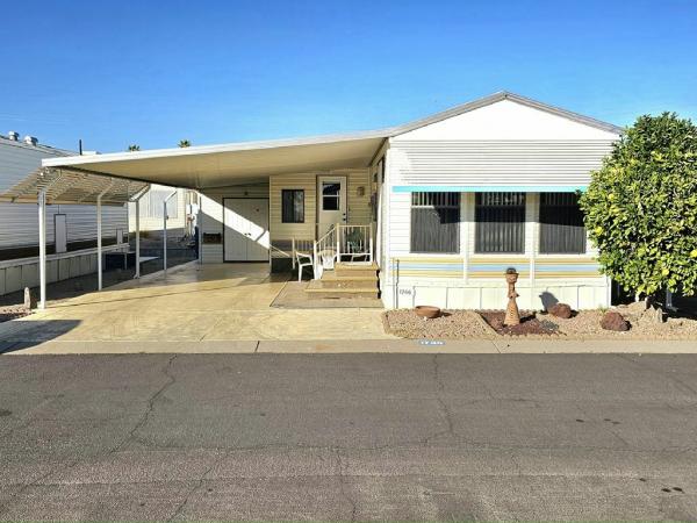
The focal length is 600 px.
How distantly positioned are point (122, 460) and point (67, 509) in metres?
0.78

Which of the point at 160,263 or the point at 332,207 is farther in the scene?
the point at 160,263

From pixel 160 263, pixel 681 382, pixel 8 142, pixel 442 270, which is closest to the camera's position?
pixel 681 382

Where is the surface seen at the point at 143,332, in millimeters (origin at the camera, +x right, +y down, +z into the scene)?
(-3224, 1123, 9430)

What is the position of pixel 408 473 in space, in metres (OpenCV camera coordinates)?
(0.43, 1.51, 4.27)

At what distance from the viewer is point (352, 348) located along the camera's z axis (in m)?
8.43

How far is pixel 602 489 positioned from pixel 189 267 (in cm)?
1763

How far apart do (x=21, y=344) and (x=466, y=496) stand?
7318 mm

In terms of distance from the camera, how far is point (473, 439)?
493 cm

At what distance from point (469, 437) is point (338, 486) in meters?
1.43

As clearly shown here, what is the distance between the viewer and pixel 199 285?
15.2 m

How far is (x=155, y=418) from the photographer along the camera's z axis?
5.42 metres

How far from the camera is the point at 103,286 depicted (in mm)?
15336

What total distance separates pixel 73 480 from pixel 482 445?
3.04m

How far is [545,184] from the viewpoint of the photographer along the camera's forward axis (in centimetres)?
1070

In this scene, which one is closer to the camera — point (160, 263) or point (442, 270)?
point (442, 270)

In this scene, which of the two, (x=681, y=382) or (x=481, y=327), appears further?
(x=481, y=327)

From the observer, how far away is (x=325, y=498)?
389cm

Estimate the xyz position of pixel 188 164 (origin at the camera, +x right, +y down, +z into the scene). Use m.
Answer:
(-3.18, -1.93, 11.95)

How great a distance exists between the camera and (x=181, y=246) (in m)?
32.9

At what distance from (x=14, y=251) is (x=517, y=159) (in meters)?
11.7

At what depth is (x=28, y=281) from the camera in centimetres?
1491

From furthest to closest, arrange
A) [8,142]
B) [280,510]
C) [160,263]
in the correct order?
[160,263] → [8,142] → [280,510]
